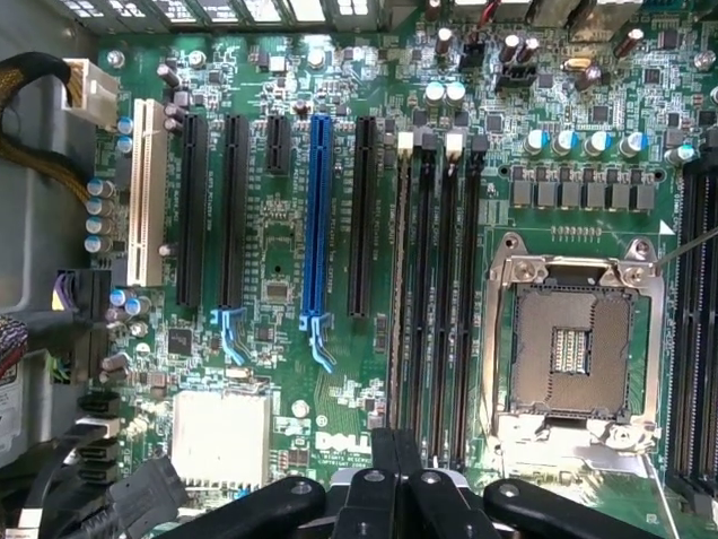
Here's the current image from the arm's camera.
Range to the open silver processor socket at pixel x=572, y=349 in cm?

19.9

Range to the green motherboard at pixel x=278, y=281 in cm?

21.2

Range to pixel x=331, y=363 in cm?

21.0

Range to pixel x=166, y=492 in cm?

17.1

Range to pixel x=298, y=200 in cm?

21.1

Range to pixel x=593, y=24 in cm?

18.5

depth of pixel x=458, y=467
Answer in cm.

20.1

